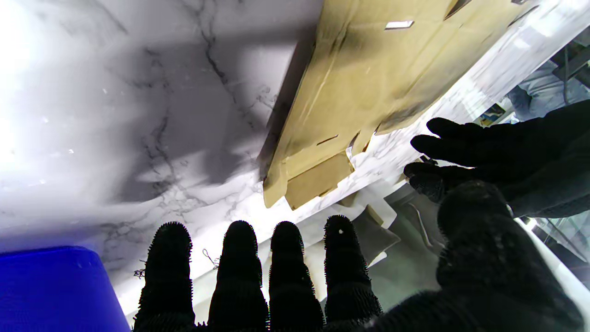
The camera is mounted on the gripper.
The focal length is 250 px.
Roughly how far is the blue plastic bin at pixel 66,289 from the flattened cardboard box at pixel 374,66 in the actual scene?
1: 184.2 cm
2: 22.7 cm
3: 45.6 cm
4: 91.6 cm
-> 2
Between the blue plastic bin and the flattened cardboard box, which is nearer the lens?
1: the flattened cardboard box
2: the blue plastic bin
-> 2
